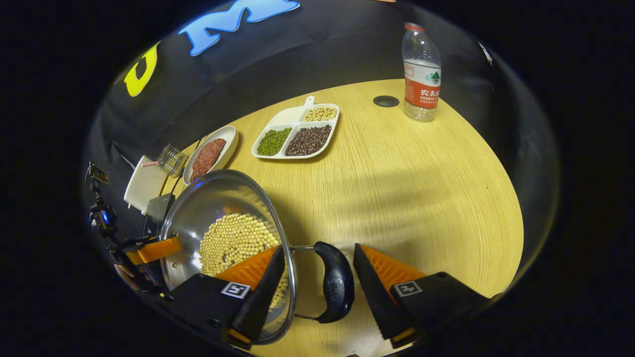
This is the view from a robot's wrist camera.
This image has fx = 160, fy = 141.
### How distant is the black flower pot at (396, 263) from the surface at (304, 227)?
Black flower pot not found

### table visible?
Yes

